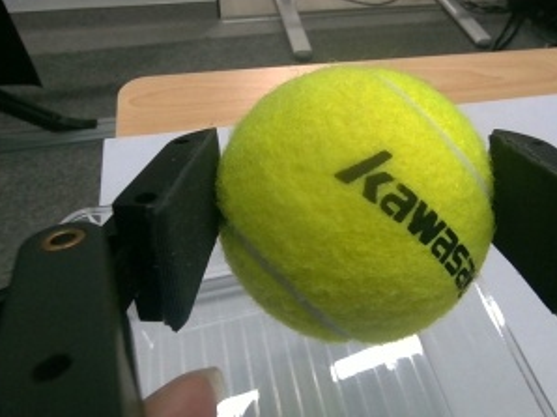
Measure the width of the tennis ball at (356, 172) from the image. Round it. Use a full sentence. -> The physical width of the tennis ball at (356, 172) comes out to 5cm.
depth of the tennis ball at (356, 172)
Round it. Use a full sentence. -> Measured from the camera, the tennis ball at (356, 172) is 7cm away.
